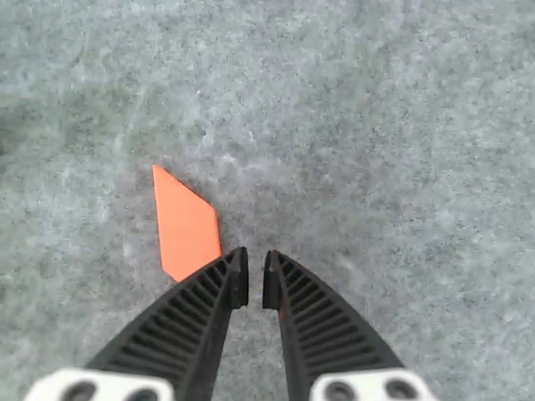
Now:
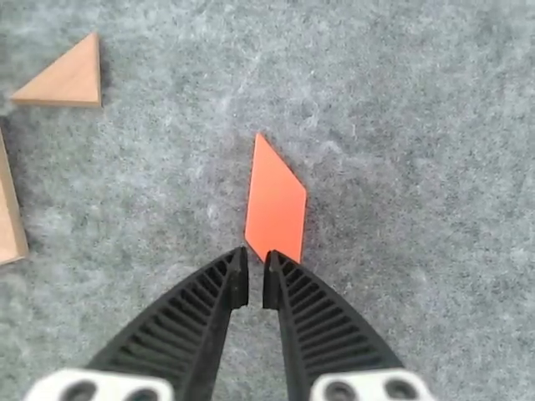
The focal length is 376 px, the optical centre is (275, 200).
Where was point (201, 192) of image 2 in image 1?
[112, 235]
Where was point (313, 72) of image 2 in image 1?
[199, 91]
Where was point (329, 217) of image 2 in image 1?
[247, 228]
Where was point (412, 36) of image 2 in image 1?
[290, 34]
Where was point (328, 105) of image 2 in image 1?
[222, 119]
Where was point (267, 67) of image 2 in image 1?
[154, 98]
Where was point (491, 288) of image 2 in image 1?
[424, 257]
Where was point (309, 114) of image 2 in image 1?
[204, 132]
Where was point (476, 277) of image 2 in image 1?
[407, 250]
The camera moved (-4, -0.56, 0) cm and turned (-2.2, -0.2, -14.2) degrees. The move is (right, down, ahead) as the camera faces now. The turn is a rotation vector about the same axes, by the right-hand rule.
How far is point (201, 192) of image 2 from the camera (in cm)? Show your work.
Match in image 1: (112, 235)
Lens distortion: small
Without the rotation = (112, 235) rotated by (2.2, 0.2, 14.2) degrees = (112, 180)
Shift in x = 112 − 201 = -89 px
Pixels from centre = 112 − 275 = -163 px
Depth = (focal length × move right − pixels from centre × move ahead) / shift = (376 × (-4) − (-163) × 0) / (-89) = (-1504 − 0) / (-89) = -1504 / (-89) = 16.9 cm
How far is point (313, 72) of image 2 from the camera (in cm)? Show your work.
Match in image 1: (199, 91)
Lens distortion: small
Without the rotation = (199, 91) rotated by (2.2, 0.2, 14.2) degrees = (231, 60)
Shift in x = 231 − 313 = -82 px
Pixels from centre = 231 − 275 = -44 px
Depth = (focal length × move right − pixels from centre × move ahead) / shift = (376 × (-4) − (-44) × 0) / (-82) = (-1504 − 0) / (-82) = -1504 / (-82) = 18.3 cm
